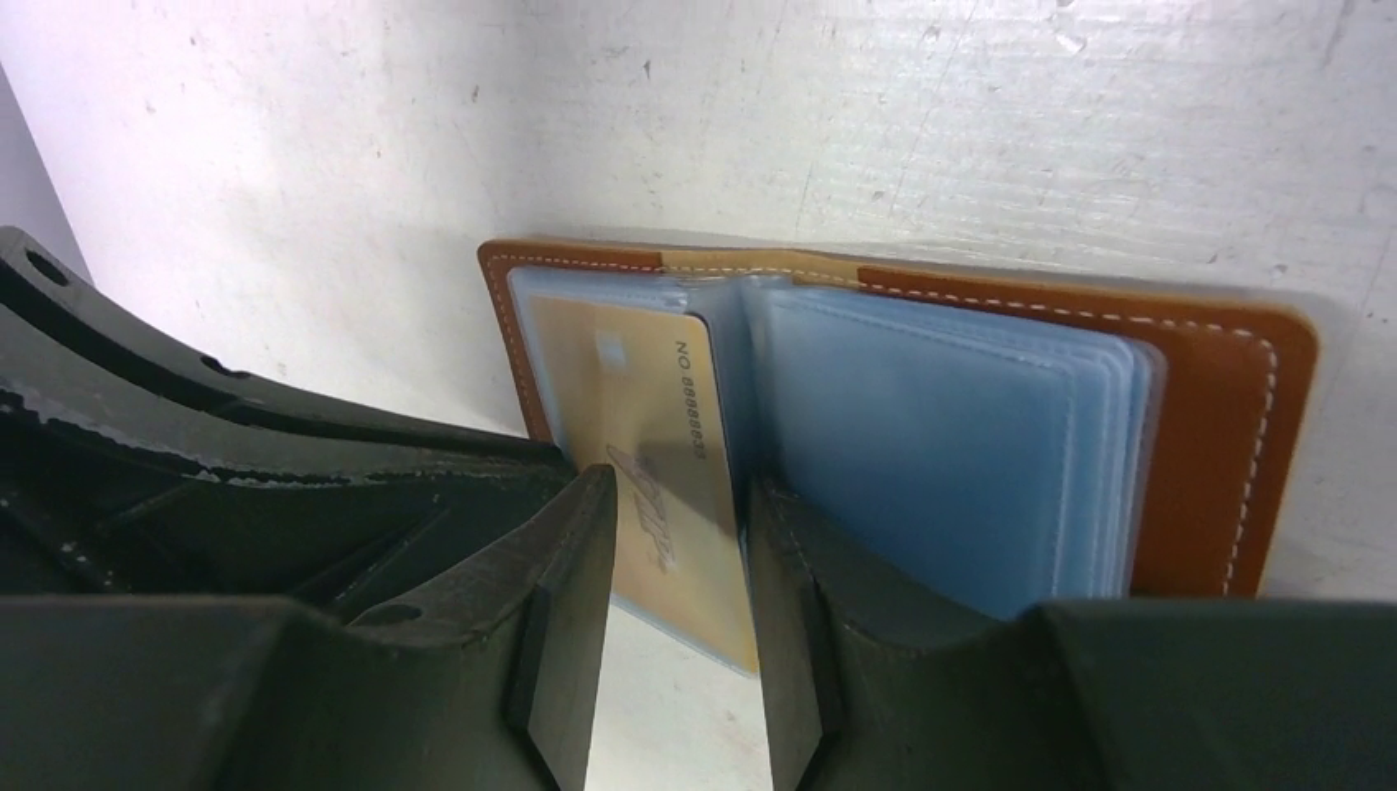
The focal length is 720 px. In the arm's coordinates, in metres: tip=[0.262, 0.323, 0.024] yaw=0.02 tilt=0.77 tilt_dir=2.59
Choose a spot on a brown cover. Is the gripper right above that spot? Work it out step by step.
Brown cover: pixel (1239, 346)
Where the gripper would land: (678, 481)
Offset right in the picture ≈ 0.082 m
Offset up in the picture ≈ 0.050 m
Picture right, in the arm's axes = (cos(yaw), sin(yaw)) = (cos(0.02), sin(0.02)) = (1.000, 0.020)
Picture up, in the arm's axes = (-sin(yaw), cos(yaw)) = (-0.020, 1.000)
Move = offset right * picture right + offset up * picture up = 0.082 * (1.000, 0.020) + 0.050 * (-0.020, 1.000) = (0.081, 0.052) m
Target = tip + move = (0.262, 0.323) + (0.081, 0.052) = (0.343, 0.375) m
Distance to move = sqrt(0.081^2 + 0.052^2) = 0.096 m
Lined up (within 0.02 m)? 0.096 >= 0.02, so no
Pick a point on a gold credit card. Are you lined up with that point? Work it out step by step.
Gold credit card: pixel (628, 355)
Where the gripper would land: (678, 481)
Offset right in the picture ≈ -0.012 m
Offset up in the picture ≈ 0.025 m
Picture right, in the arm's axes = (cos(yaw), sin(yaw)) = (cos(0.02), sin(0.02)) = (1.000, 0.020)
Picture up, in the arm's axes = (-sin(yaw), cos(yaw)) = (-0.020, 1.000)
Move = offset right * picture right + offset up * picture up = -0.012 * (1.000, 0.020) + 0.025 * (-0.020, 1.000) = (-0.013, 0.025) m
Target = tip + move = (0.262, 0.323) + (-0.013, 0.025) = (0.249, 0.348) m
Distance to move = sqrt((-0.013)^2 + 0.025^2) = 0.028 m
Lined up (within 0.02 m)? 0.028 >= 0.02, so no
